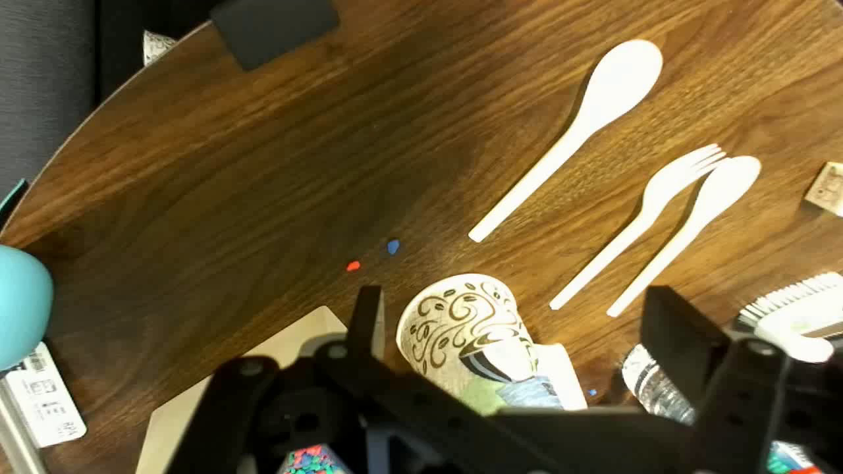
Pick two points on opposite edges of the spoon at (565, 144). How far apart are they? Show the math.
Actual span ≈ 13.4 cm
Opposite edges: (497, 225), (651, 43)
Apparent span = √((651 − 497)² + (225 − 43)²) = 238 px
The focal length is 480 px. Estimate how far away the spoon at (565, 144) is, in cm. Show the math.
Distance from the camera = focal length × actual span / apparent span = 480 × 13.4 / 238 = 27.0 cm
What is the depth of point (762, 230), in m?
0.383
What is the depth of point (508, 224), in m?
0.311
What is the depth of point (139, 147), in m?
0.232
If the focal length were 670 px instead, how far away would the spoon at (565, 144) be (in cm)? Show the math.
Distance from the camera = focal length × actual span / apparent span = 670 × 13.4 / 238 = 37.7 cm
